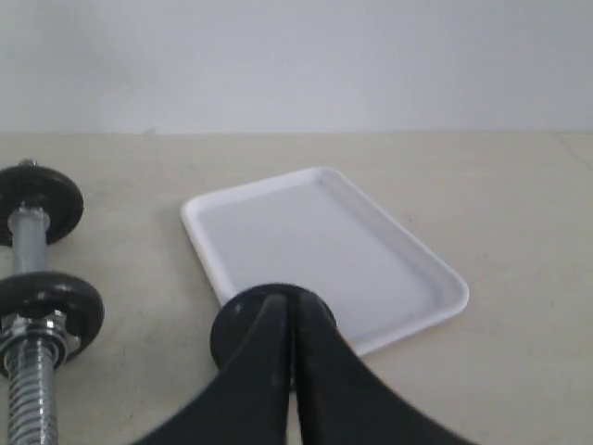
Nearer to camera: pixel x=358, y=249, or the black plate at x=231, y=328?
The black plate at x=231, y=328.

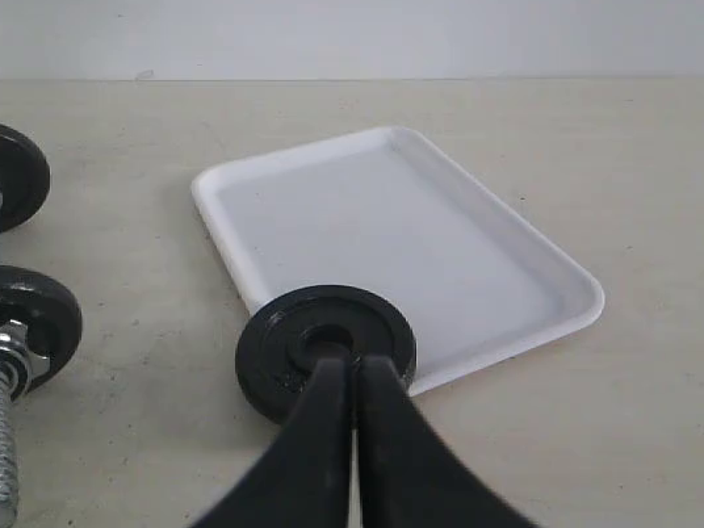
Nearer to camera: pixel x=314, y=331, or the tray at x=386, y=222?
Pixel x=314, y=331.

